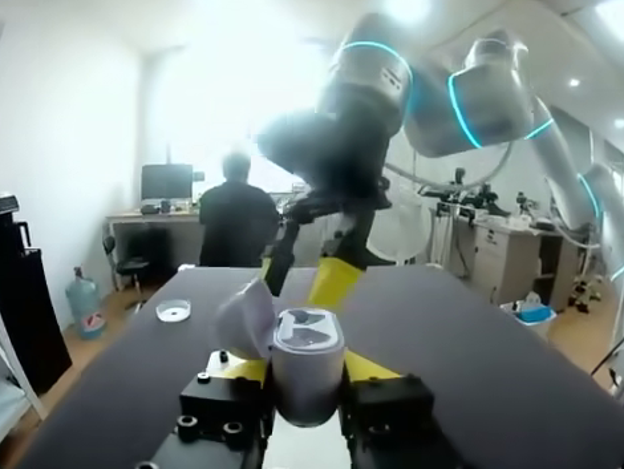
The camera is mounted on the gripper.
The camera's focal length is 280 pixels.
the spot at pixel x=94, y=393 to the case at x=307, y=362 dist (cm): 31
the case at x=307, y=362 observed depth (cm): 8
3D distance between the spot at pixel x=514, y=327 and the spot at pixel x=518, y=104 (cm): 36
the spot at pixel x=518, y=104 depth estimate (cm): 22
